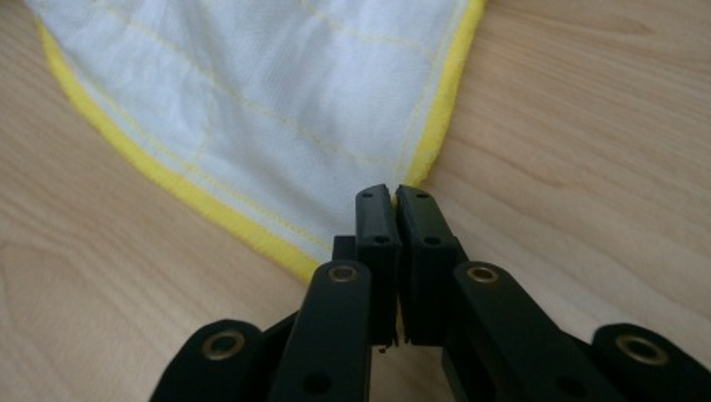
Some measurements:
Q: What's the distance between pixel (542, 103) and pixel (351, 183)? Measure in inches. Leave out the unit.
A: 3.4
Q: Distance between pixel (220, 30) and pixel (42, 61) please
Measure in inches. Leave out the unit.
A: 3.5
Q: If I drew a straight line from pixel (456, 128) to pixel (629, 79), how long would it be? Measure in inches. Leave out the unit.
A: 3.0
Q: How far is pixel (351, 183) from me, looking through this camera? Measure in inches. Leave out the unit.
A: 4.5
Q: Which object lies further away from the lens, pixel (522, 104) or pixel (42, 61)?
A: pixel (42, 61)
